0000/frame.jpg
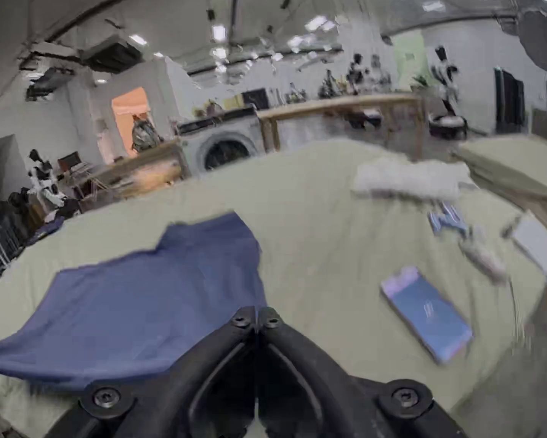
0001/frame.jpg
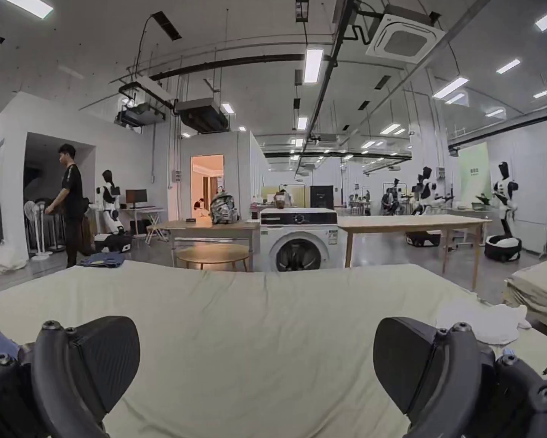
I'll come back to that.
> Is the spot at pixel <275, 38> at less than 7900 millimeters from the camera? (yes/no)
Yes.
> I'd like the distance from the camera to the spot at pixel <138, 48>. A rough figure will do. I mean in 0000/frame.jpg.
Approximately 4344 millimeters.
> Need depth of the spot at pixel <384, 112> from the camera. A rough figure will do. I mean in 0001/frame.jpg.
Approximately 7217 millimeters.
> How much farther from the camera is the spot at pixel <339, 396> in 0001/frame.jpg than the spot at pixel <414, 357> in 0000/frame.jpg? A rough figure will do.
136 millimeters.
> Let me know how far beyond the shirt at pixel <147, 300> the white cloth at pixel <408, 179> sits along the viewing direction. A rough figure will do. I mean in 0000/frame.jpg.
Approximately 138 millimeters.
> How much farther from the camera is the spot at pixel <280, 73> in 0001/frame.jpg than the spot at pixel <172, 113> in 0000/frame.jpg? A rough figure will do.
1118 millimeters.
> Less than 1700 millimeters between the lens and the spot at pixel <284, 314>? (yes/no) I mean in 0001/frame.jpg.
Yes.
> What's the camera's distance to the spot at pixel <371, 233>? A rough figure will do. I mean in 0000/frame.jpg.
Approximately 407 millimeters.
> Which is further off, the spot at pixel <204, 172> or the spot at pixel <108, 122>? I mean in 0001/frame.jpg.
The spot at pixel <204, 172>.
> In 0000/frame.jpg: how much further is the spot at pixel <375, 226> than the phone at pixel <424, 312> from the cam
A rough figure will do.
Approximately 186 millimeters.
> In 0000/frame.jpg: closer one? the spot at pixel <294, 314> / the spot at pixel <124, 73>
The spot at pixel <294, 314>.
